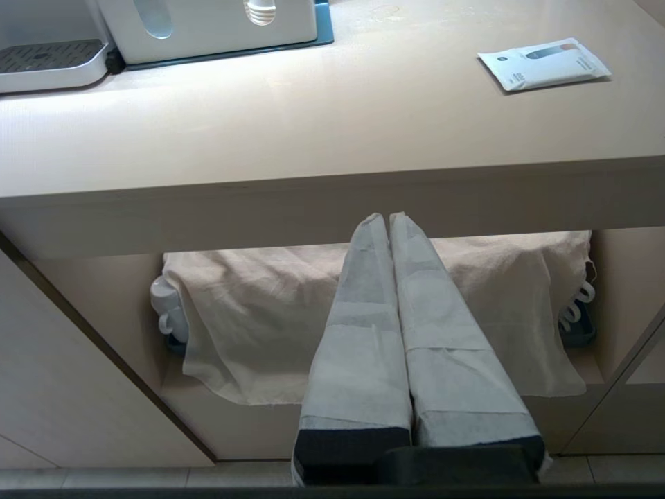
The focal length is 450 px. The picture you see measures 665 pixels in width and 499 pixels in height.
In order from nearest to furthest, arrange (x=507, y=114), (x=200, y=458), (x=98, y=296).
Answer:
(x=507, y=114), (x=98, y=296), (x=200, y=458)

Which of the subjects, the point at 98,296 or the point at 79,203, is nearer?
the point at 79,203

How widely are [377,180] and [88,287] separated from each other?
0.479 metres

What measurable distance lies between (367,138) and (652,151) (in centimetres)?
27.2

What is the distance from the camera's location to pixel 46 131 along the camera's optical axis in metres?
0.568

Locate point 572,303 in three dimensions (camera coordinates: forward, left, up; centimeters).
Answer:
(77.1, -42.0, -9.5)

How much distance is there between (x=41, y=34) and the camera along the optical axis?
0.686 metres

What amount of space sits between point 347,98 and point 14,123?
429 millimetres

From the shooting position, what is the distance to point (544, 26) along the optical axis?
610mm

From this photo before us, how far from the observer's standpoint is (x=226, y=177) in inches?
17.97

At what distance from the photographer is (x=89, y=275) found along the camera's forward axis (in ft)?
2.196

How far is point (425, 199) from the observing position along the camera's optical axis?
1.491 feet

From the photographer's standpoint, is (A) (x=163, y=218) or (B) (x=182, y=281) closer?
(A) (x=163, y=218)

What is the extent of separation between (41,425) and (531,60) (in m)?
1.122

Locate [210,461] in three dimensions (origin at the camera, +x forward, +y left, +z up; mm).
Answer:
(1081, 289, -508)

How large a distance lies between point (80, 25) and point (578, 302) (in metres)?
0.910

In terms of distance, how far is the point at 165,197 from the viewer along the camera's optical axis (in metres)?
0.468

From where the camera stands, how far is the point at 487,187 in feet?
1.441

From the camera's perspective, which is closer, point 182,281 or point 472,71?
point 472,71

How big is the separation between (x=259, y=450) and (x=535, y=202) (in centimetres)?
88.7

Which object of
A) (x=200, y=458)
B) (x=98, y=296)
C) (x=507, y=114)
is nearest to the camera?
(x=507, y=114)

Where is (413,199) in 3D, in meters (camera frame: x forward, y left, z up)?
(0.455, -0.083, 0.051)

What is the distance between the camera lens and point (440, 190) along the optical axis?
445 mm
